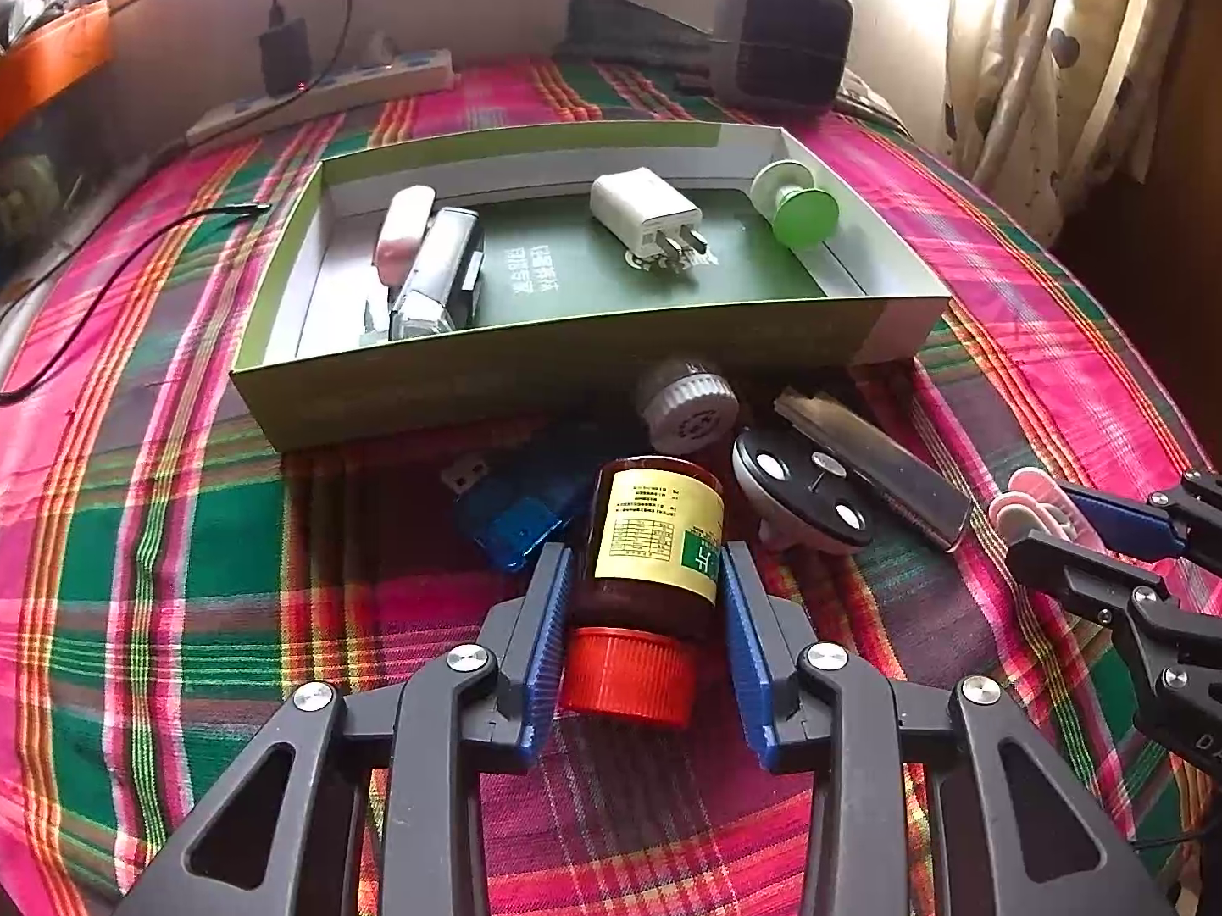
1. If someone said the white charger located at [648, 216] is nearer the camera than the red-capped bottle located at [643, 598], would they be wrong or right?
Wrong
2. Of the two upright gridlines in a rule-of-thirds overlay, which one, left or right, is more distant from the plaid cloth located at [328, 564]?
Right
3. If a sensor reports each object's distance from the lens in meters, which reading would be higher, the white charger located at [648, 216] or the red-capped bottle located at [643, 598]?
The white charger
